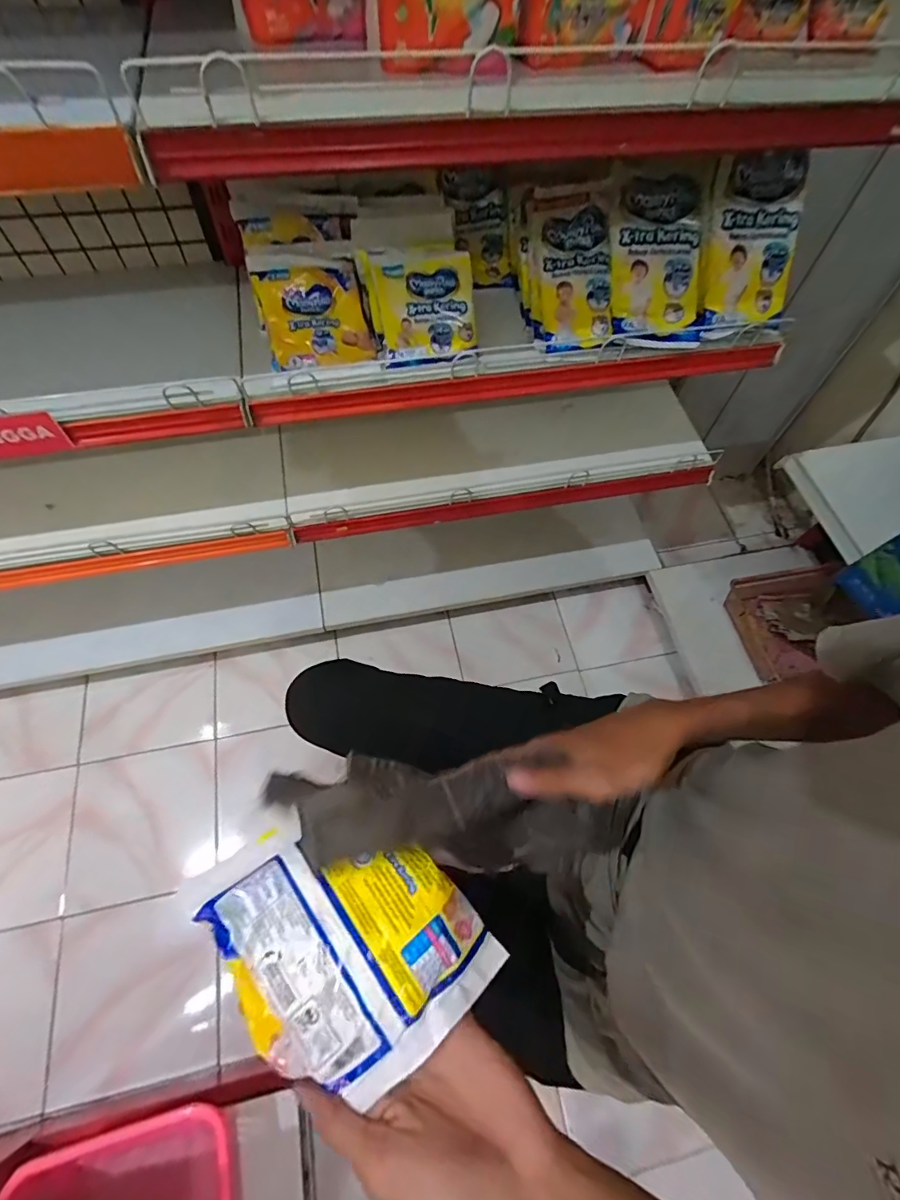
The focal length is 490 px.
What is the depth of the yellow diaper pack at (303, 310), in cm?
70.1
